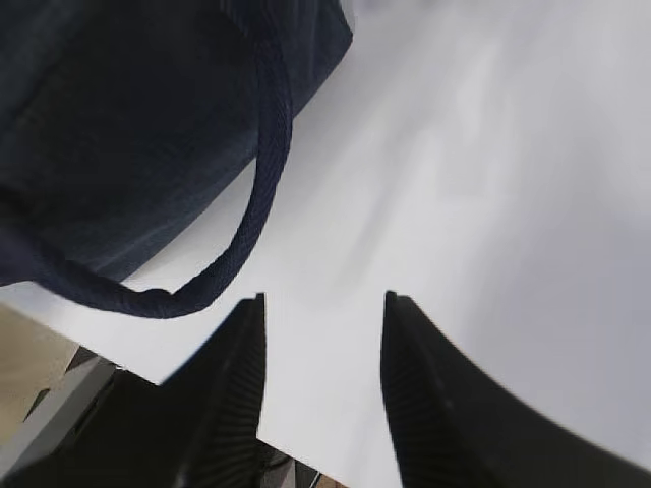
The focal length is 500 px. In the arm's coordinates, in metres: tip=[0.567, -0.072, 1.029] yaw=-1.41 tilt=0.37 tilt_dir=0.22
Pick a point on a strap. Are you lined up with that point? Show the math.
Strap: pixel (27, 259)
Going straight down, the gripper lands at: (324, 242)
Error right in the picture ≈ -0.101 m
Error up in the picture ≈ 0.010 m (as if seen from straight overhead; perspective puts the point's pixel below the landing spot)
Picture right, in the arm's axes = (cos(yaw), sin(yaw)) = (cos(-1.41), sin(-1.41)) = (0.160, -0.987)
Picture up, in the arm's axes = (-sin(yaw), cos(yaw)) = (0.987, 0.160)
Move = error right × picture right + error up × picture up = -0.101 × (0.160, -0.987) + 0.010 × (0.987, 0.160) = (-0.006, 0.101) m
Target = tip + move = (0.567, -0.072) + (-0.006, 0.101) = (0.561, 0.029) m
Distance to move = √((-0.006)² + 0.101²) = 0.101 m
Lined up (within 0.02 m)? 0.101 ≥ 0.02, so no
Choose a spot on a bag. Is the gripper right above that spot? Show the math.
Bag: pixel (129, 134)
Going straight down, the gripper lands at: (324, 242)
Error right in the picture ≈ -0.081 m
Error up in the picture ≈ 0.058 m
Picture right, in the arm's axes = (cos(yaw), sin(yaw)) = (cos(-1.41), sin(-1.41)) = (0.160, -0.987)
Picture up, in the arm's axes = (-sin(yaw), cos(yaw)) = (0.987, 0.160)
Move = error right × picture right + error up × picture up = -0.081 × (0.160, -0.987) + 0.058 × (0.987, 0.160) = (0.044, 0.089) m
Target = tip + move = (0.567, -0.072) + (0.044, 0.089) = (0.611, 0.017) m
Distance to move = √(0.044² + 0.089²) = 0.099 m
Lined up (within 0.02 m)? 0.099 ≥ 0.02, so no
